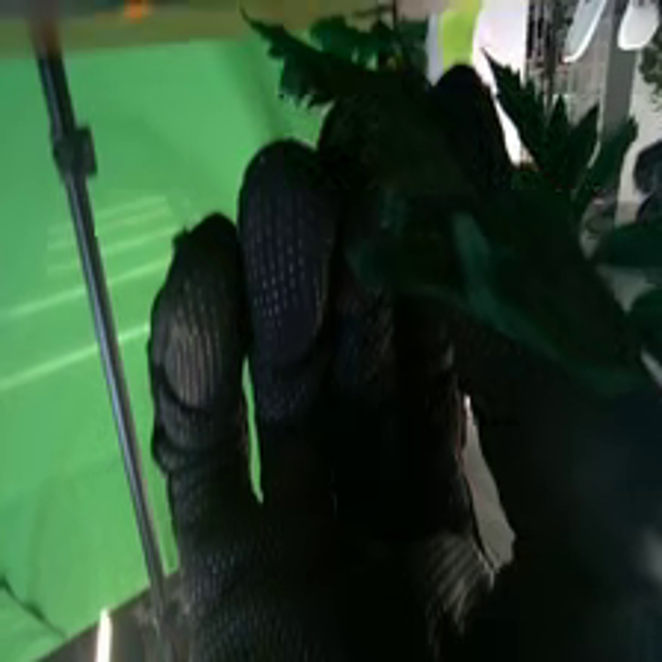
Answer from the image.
* **real distance point 39,240 to point 28,409:** 31 centimetres
* **range to point 131,152:** 109 centimetres
* **point 7,199 camera depth:** 97 centimetres
* **greater camera distance (point 134,187, point 143,515):** Point 134,187
* **distance camera to point 39,240:** 103 centimetres
* **viewer distance to point 28,409:** 106 centimetres
